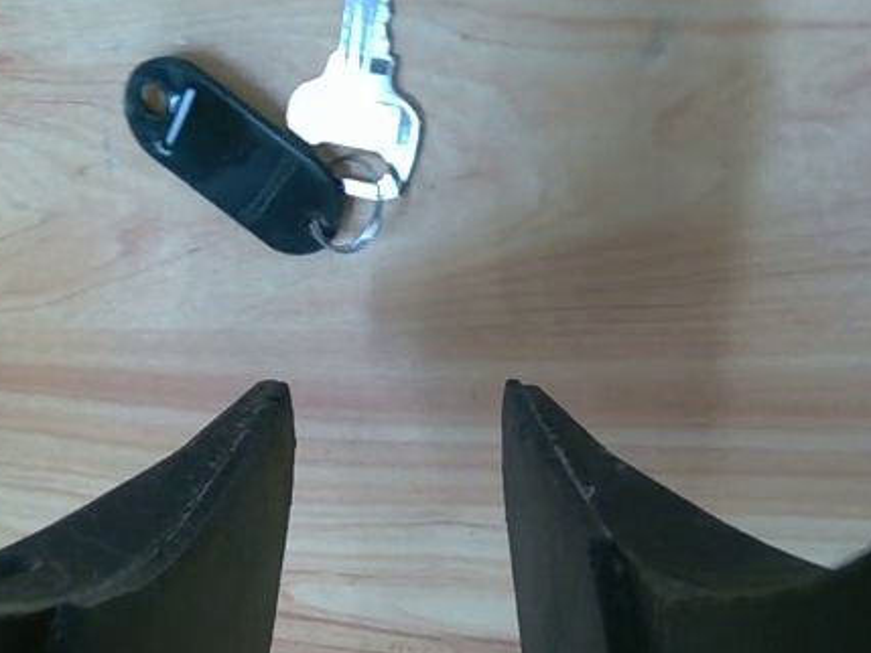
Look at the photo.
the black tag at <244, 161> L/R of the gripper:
left
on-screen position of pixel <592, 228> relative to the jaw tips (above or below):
above
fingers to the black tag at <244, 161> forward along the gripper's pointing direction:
1.6 inches
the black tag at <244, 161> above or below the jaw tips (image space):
above
